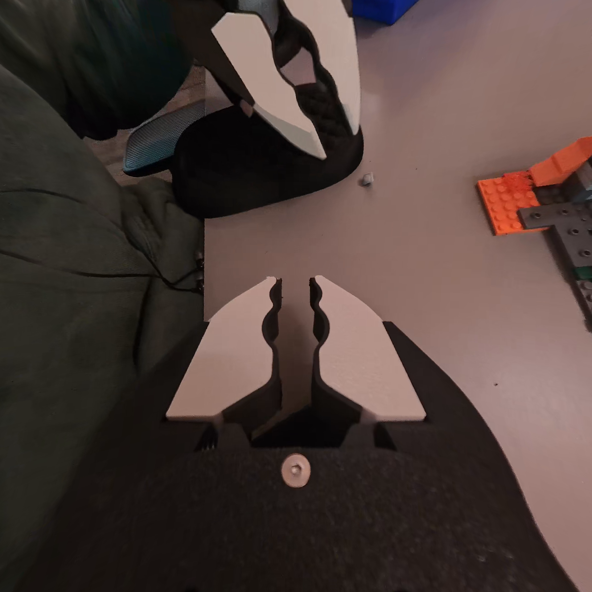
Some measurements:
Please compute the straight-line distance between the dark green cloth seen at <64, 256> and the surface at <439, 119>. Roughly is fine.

31 cm

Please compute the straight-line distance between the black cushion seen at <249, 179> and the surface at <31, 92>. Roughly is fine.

16 cm

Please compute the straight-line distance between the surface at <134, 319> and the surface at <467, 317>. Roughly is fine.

22 cm

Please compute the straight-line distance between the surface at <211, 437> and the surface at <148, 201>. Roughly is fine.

22 cm

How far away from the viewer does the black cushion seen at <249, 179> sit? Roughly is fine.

22 cm

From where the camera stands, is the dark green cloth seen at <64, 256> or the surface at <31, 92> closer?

The dark green cloth seen at <64, 256>

